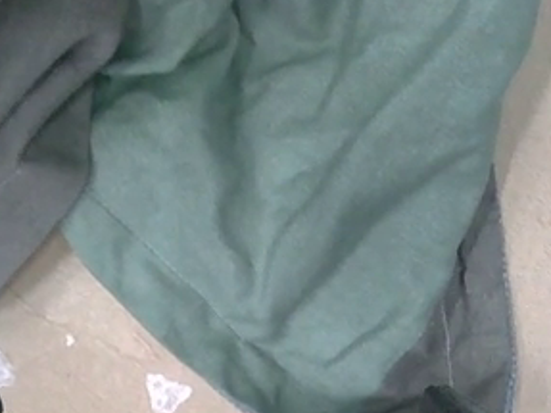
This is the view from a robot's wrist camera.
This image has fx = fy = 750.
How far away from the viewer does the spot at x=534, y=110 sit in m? Roughly 0.241 m from the viewpoint.
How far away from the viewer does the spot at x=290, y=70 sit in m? Roughly 0.232 m from the viewpoint.
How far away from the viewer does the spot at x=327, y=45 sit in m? Roughly 0.227 m from the viewpoint.
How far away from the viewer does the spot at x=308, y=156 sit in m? Roughly 0.235 m from the viewpoint.
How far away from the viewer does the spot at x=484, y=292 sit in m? Roughly 0.250 m from the viewpoint.
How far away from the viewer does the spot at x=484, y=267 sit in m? Roughly 0.248 m from the viewpoint.
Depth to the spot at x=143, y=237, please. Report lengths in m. Roughly 0.241 m.
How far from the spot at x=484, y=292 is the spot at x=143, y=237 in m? approx 0.114 m
